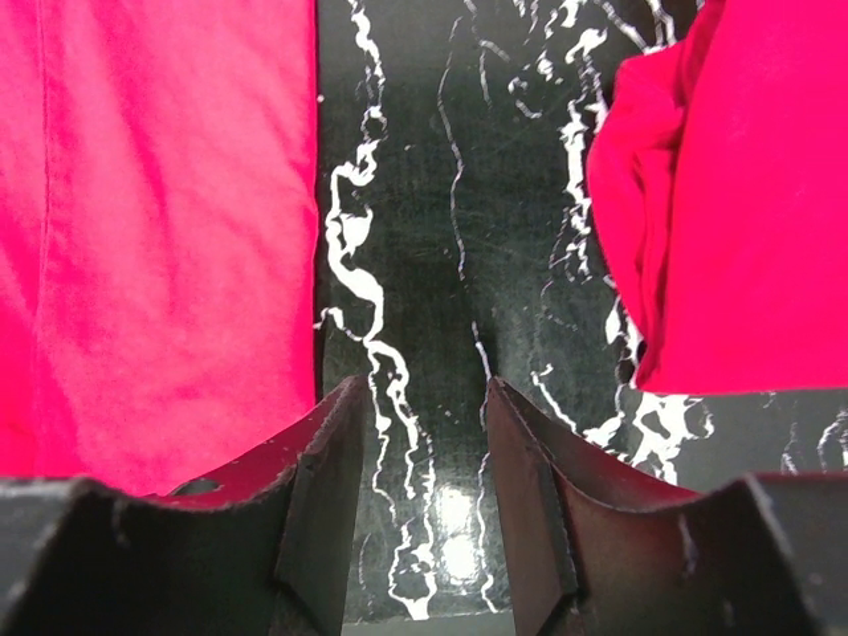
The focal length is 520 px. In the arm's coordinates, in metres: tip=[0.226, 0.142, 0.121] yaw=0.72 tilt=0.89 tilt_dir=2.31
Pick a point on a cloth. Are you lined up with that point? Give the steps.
Cloth: at (160, 217)
Going straight down, the gripper lands at: (433, 366)
Offset right in the picture: about -0.130 m
Offset up in the picture: about 0.073 m
Picture right, in the arm's axes = (cos(yaw), sin(yaw)) = (cos(0.72), sin(0.72)) = (0.752, 0.659)
Picture up, in the arm's axes = (-sin(yaw), cos(yaw)) = (-0.659, 0.752)
Move = offset right * picture right + offset up * picture up = -0.130 * (0.752, 0.659) + 0.073 * (-0.659, 0.752) = (-0.146, -0.031) m
Target = tip + move = (0.226, 0.142) + (-0.146, -0.031) = (0.080, 0.111) m
Distance to move = sqrt((-0.146)^2 + (-0.031)^2) = 0.149 m
Lined up (within 0.02 m)? 0.149 >= 0.02, so no
